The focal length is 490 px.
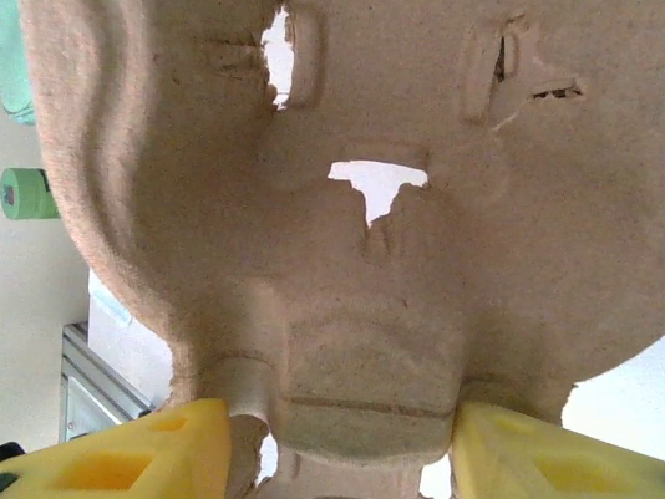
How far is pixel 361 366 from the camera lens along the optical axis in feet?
0.253

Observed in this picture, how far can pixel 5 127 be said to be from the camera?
0.549 m

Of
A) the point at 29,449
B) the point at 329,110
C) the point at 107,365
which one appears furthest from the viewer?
the point at 29,449

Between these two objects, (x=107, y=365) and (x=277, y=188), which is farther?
(x=107, y=365)

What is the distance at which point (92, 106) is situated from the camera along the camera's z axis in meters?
0.066

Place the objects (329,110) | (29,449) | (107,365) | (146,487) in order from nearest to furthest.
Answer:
(146,487) < (329,110) < (107,365) < (29,449)

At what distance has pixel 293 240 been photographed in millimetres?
83

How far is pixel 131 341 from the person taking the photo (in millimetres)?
551

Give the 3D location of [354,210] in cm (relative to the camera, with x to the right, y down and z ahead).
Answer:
(0.4, -0.7, 8.5)

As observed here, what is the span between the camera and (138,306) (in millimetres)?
78

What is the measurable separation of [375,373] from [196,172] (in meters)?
0.043

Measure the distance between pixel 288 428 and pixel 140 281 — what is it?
0.113 feet

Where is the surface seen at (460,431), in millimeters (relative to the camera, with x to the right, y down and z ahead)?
(23, 33, 88)

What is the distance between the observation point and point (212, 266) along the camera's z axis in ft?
0.264

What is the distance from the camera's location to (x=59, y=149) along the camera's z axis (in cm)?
6.9

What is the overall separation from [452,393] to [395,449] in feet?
0.048

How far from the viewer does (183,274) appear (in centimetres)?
7.9

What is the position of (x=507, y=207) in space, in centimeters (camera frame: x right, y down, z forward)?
(2.9, -0.7, 8.1)

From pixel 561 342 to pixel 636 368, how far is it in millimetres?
196

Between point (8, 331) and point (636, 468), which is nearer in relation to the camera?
point (636, 468)

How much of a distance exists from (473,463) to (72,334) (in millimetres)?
689

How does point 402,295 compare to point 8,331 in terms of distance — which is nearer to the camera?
point 402,295

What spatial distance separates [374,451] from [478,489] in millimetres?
18
